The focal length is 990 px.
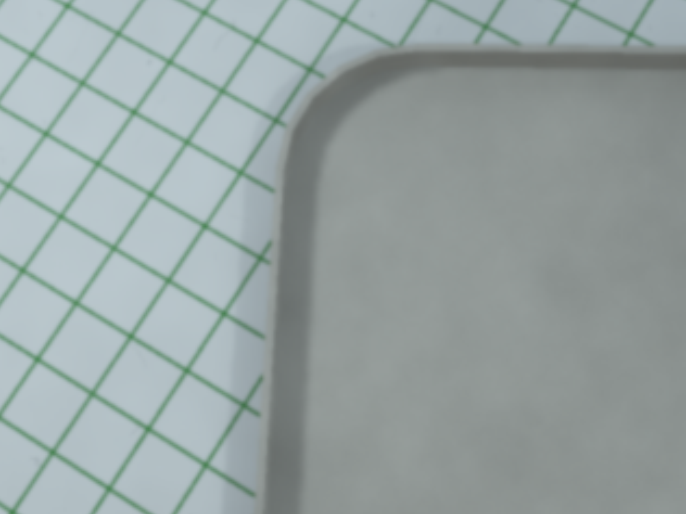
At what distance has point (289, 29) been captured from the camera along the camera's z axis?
35.8 centimetres

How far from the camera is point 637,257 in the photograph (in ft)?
1.055

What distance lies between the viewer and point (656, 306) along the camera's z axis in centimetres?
31.6

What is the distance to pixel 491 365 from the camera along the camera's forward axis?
1.028ft

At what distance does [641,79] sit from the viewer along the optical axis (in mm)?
341

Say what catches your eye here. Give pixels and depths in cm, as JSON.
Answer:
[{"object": "tray", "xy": [682, 419], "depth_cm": 30.5}]

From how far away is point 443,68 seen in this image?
1.137 feet
